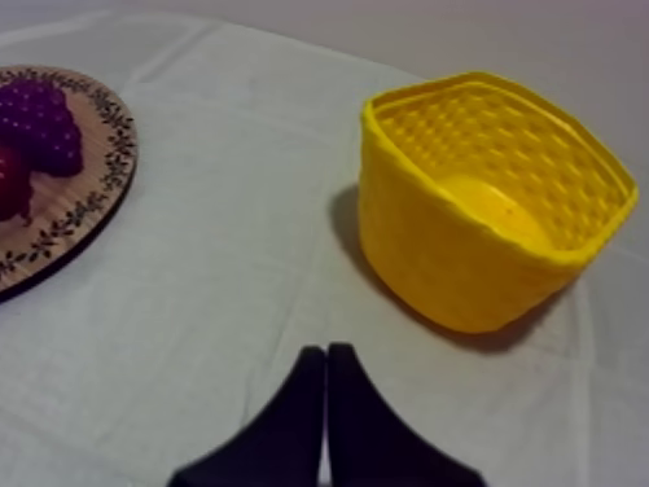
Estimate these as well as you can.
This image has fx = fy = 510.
The depth of the basket @ (x=487, y=194) exceeds that of the point at (x=406, y=115) by 9.6 cm.
Seen from the camera, the grapes @ (x=36, y=121) lies further off than the point at (x=125, y=457) by about 10.2 cm.
Measured from the camera, the closer of the point at (x=498, y=108) and the point at (x=546, y=290) is the point at (x=546, y=290).
The point at (x=106, y=206) sits 33.0 cm from the camera.
The point at (x=354, y=345) sits 31.3 cm from the camera.
The z-distance from the camera to the point at (x=534, y=328) is 36.0 cm.
